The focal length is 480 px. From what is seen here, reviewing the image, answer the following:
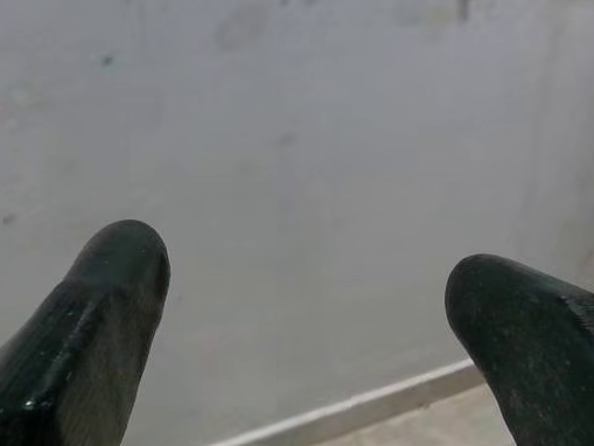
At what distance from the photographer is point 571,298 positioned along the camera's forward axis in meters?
0.075

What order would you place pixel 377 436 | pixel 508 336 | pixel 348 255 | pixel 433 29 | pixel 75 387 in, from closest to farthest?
pixel 75 387 < pixel 508 336 < pixel 433 29 < pixel 348 255 < pixel 377 436

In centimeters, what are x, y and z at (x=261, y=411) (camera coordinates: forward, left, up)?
(91.3, 6.9, -36.6)

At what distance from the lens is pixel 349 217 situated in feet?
2.639

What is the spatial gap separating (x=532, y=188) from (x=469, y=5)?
367 mm

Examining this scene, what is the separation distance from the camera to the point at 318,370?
0.914 meters

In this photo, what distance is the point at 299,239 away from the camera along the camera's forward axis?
0.787 m

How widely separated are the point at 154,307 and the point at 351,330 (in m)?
0.837

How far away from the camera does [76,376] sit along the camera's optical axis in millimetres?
59

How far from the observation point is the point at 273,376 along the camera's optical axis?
88.1cm

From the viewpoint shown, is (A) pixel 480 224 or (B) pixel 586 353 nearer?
(B) pixel 586 353

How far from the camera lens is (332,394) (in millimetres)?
960

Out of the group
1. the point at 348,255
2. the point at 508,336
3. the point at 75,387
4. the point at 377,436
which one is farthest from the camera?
the point at 377,436

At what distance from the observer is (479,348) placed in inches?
3.70

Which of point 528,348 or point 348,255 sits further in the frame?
point 348,255

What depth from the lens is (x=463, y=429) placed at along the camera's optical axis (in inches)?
39.73

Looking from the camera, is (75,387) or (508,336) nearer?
(75,387)

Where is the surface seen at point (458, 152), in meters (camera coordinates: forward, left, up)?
(0.829, -0.274, 0.120)

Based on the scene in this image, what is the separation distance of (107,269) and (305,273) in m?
0.740

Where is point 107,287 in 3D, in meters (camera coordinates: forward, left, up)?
(0.072, 0.029, -0.010)

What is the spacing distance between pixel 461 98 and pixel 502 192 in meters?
0.204

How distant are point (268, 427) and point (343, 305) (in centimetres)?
30.2

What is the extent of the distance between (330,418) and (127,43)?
0.788 metres
